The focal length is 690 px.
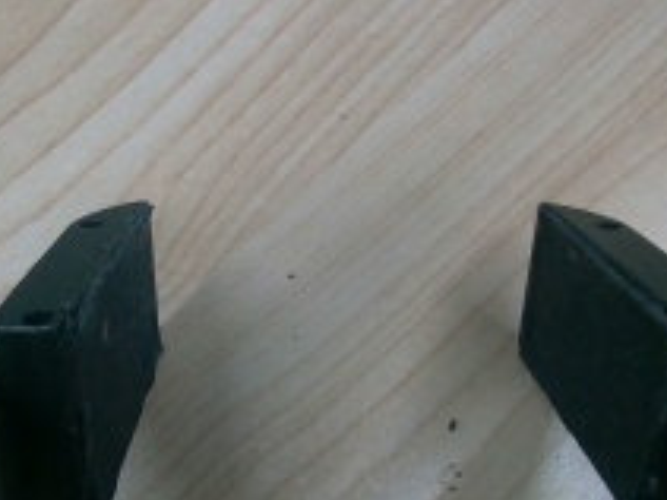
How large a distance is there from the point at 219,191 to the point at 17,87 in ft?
0.148

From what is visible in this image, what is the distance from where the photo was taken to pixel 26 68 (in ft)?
0.418

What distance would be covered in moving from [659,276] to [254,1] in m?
0.097

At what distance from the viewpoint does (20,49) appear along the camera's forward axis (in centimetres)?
13.0

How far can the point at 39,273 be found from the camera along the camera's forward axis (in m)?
0.075

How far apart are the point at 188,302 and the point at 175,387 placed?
0.55 inches

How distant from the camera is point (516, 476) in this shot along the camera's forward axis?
0.323 ft

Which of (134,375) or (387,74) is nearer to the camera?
(134,375)

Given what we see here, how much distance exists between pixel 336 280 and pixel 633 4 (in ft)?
0.290

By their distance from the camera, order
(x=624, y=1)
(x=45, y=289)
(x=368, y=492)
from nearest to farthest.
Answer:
(x=45, y=289)
(x=368, y=492)
(x=624, y=1)

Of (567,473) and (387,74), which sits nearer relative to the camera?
(567,473)

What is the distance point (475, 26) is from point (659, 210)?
50mm

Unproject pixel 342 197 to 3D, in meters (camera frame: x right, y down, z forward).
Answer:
(0.001, -0.009, 0.118)

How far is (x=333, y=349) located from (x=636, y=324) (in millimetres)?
46

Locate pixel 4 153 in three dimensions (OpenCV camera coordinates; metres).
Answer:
(-0.058, -0.017, 0.118)

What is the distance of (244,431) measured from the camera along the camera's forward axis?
99mm

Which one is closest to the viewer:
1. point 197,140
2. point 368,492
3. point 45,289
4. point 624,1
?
point 45,289

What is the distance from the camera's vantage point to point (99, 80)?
127 mm

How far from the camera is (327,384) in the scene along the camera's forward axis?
0.103 metres

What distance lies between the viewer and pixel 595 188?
123mm

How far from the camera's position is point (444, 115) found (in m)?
0.128

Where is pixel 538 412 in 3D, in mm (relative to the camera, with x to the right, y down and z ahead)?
(30, 24, 103)

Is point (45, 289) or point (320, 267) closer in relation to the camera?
point (45, 289)
